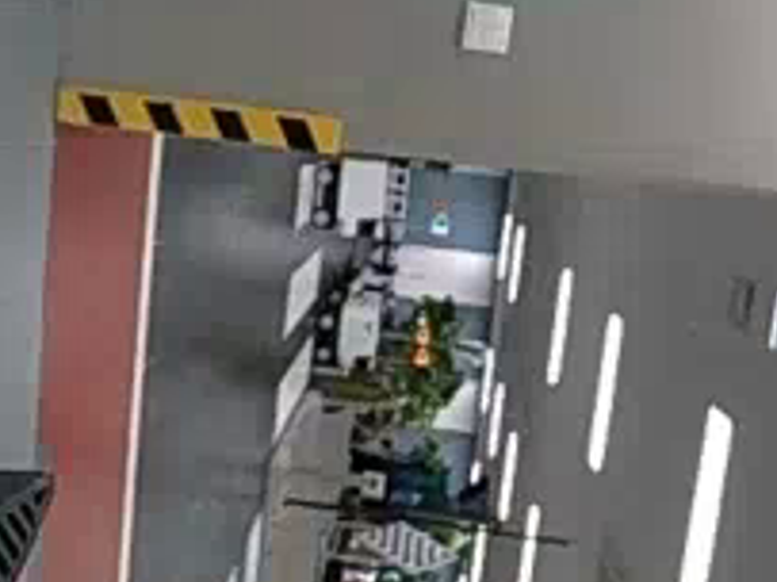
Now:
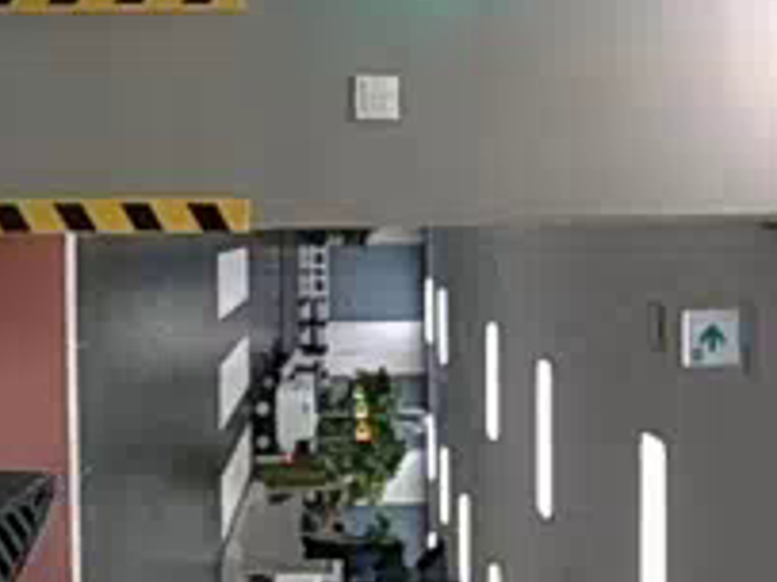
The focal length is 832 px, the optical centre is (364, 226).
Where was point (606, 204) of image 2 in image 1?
[720, 172]
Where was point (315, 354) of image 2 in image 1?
[385, 274]
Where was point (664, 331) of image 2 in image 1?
[751, 308]
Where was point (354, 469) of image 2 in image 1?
[409, 391]
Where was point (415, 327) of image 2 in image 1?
[487, 260]
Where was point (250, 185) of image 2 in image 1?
[345, 106]
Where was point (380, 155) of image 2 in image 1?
[485, 91]
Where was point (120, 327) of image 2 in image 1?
[198, 225]
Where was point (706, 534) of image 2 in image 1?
[762, 518]
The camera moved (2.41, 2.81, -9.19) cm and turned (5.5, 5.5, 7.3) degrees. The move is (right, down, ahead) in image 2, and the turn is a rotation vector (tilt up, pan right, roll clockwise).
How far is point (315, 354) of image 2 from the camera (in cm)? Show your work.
Match in image 1: (385, 274)
Lens distortion: small
Corrected for the turn = (385, 274) rotated by (-5.5, -5.5, -7.3) degrees = (316, 357)
Disparity in y = 357 - 354 = 3 px, too small to triangulate
Estimated depth ~ 1137.4 cm
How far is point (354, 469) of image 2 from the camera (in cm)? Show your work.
Match in image 1: (409, 391)
Lens distortion: small
Corrected for the turn = (409, 391) rotated by (-5.5, -5.5, -7.3) degrees = (356, 473)
Disparity in y = 473 - 469 = 4 px, too small to triangulate
Estimated depth ~ 936.8 cm
